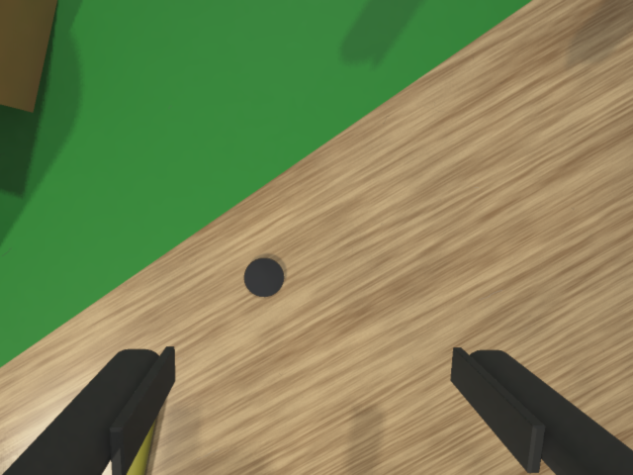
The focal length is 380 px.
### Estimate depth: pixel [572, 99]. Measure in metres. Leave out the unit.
0.190

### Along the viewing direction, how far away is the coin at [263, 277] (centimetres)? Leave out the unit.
18.4

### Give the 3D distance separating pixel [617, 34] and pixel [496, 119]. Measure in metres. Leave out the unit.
0.068

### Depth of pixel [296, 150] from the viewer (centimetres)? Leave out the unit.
17.8

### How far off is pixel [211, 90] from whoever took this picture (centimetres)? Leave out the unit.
16.9

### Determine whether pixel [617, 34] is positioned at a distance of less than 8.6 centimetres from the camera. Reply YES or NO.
NO.

